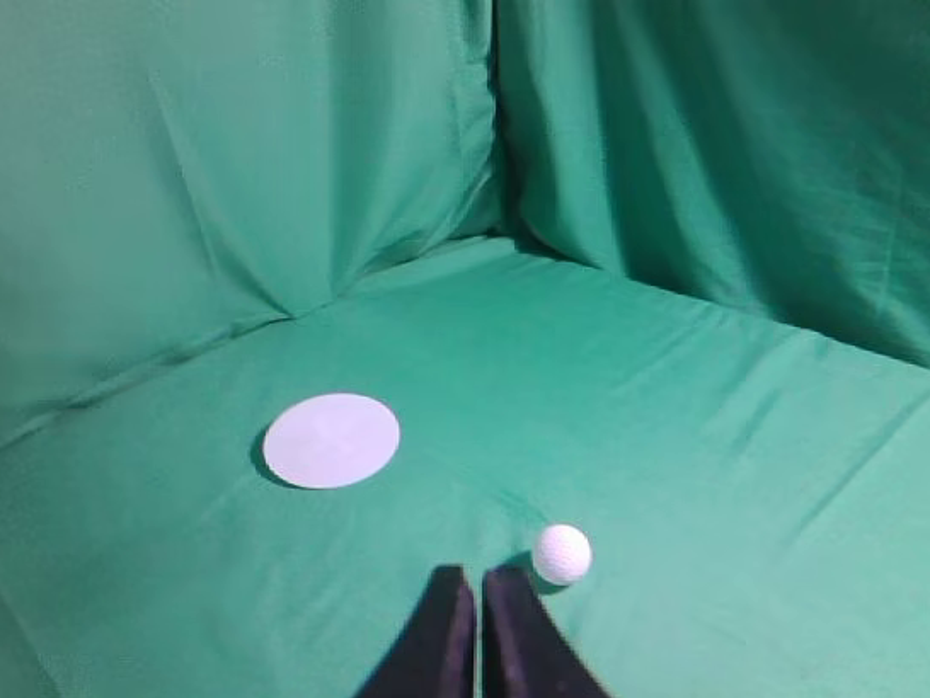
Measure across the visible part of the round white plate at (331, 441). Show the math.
Actual size ~ 12.4 cm
Edges: (264, 440), (399, 440)
Size in pixels = 399 - 264 = 135 px
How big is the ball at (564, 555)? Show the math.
Actual size ~ 3.8 cm
Edges: (537, 542), (589, 568)
Size in pixels = sqrt((589 - 537)**2 + (568 - 542)**2) = 58 px
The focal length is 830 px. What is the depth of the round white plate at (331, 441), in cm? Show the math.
Distance = focal length * actual size / size in pixels = 830 * 12.4 / 135 = 76.2 cm
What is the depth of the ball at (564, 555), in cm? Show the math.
Distance = focal length * actual size / size in pixels = 830 * 3.8 / 58 = 54.4 cm
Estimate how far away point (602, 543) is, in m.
0.60
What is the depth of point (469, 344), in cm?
87.4
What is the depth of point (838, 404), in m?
0.70
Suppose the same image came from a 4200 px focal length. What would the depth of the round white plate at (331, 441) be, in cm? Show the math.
Distance = focal length * actual size / size in pixels = 4200 * 12.4 / 135 = 385.8 cm
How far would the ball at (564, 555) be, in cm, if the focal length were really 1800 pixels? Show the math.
Distance = focal length * actual size / size in pixels = 1800 * 3.8 / 58 = 117.9 cm
